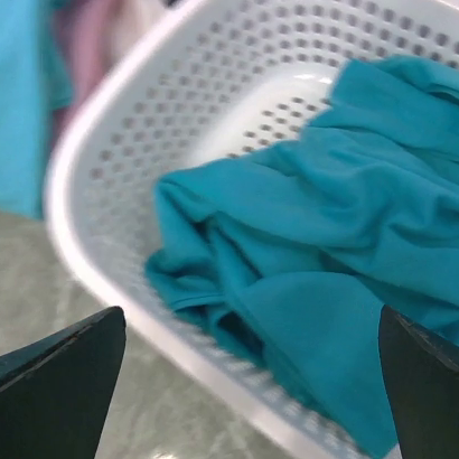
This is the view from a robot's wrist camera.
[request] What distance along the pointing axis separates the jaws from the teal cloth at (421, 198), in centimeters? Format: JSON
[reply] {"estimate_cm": 9.1}
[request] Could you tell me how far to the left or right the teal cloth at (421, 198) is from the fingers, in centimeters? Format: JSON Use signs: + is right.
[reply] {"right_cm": 8.5}
